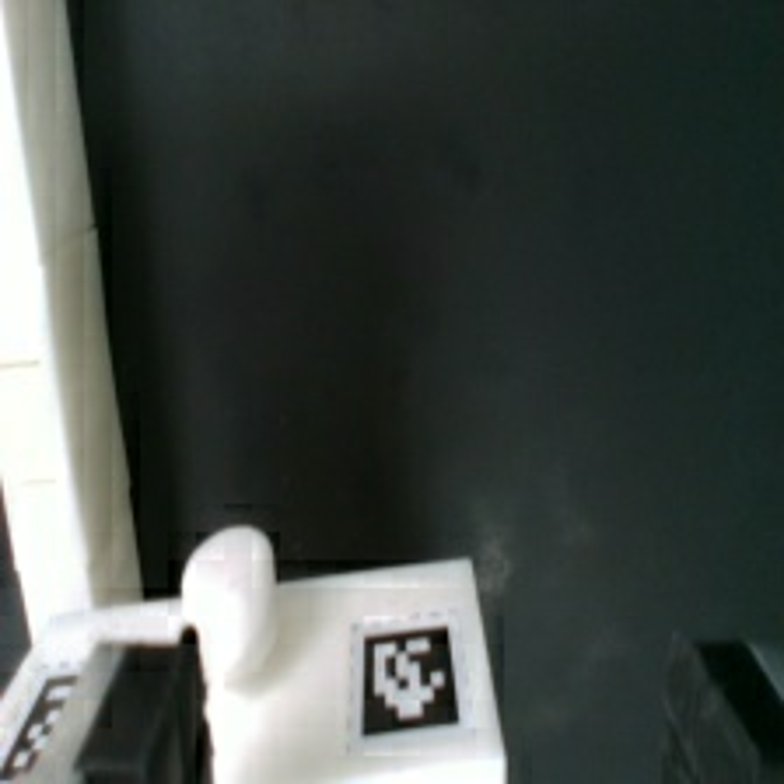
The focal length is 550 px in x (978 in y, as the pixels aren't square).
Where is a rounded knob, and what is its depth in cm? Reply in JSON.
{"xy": [232, 596], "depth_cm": 11.4}
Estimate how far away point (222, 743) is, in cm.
11.2
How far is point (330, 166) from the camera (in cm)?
17.3
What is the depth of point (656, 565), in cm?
20.3
